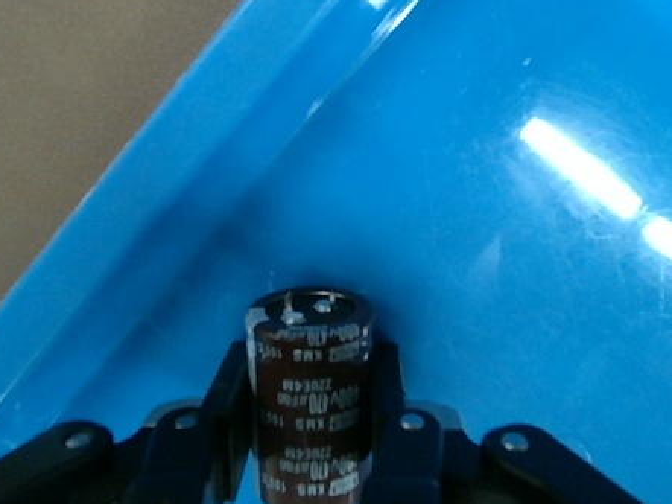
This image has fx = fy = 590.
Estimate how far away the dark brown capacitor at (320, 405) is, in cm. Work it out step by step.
True size ≈ 2.6 cm
Endpoints: (254, 405), (370, 405)
Apparent size = 370 - 254 = 116 px
Depth = focal length × true size / apparent size = 590 × 2.6 / 116 = 13.2 cm
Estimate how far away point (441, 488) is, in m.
0.096
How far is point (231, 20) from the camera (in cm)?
11.2
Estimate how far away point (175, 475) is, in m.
0.096
